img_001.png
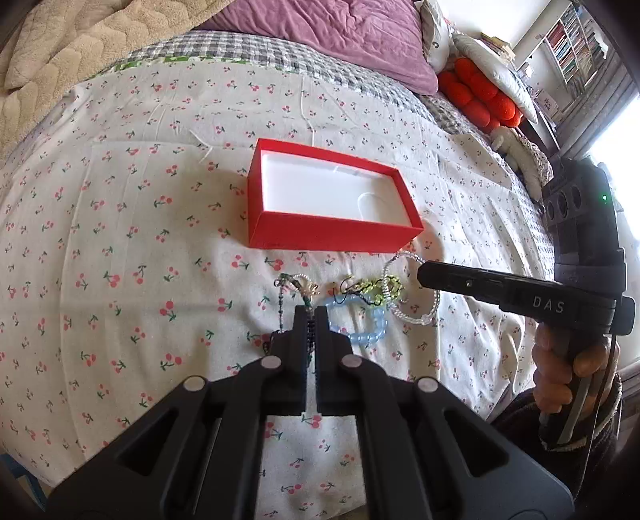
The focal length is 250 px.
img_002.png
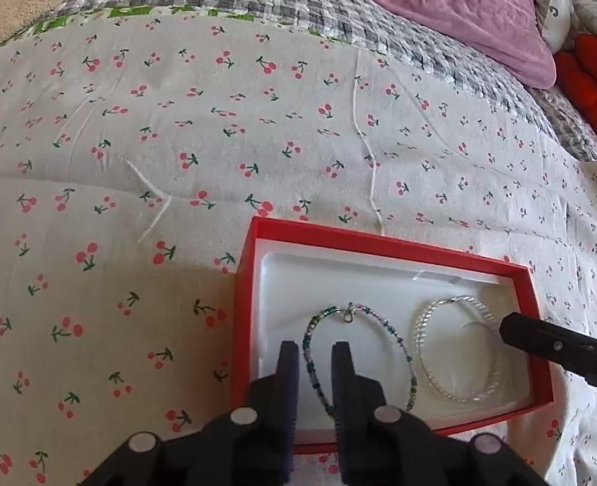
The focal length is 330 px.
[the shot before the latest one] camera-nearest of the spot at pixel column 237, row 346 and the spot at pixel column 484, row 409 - the spot at pixel column 237, row 346
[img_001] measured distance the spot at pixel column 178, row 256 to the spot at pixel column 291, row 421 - 16 cm
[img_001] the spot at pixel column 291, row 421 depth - 16 cm
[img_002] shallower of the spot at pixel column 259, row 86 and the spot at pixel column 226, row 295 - the spot at pixel column 226, row 295
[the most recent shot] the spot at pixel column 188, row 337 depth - 15 cm
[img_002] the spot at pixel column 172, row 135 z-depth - 19 cm
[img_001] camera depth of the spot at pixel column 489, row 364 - 27 cm
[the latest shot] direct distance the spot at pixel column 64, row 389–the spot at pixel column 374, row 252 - 17 cm
